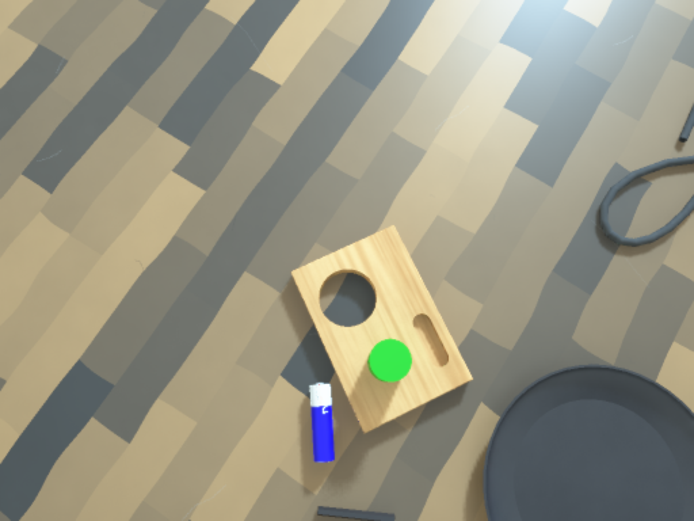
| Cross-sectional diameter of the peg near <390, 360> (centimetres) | 2.7 centimetres |
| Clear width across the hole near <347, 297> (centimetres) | 4.2 centimetres |
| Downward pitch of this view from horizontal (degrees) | 76° |
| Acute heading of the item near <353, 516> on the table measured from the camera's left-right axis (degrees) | 6° |
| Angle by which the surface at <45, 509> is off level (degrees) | 0° |
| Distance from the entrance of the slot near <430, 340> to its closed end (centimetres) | 0.6 centimetres |
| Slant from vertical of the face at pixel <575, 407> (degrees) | 89° |
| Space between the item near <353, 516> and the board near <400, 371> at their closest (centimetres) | 4.9 centimetres |
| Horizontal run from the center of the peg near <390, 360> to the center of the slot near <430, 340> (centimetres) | 3.5 centimetres |
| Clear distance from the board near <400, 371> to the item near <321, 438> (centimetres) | 0.7 centimetres |
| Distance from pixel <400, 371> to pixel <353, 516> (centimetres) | 10.5 centimetres |
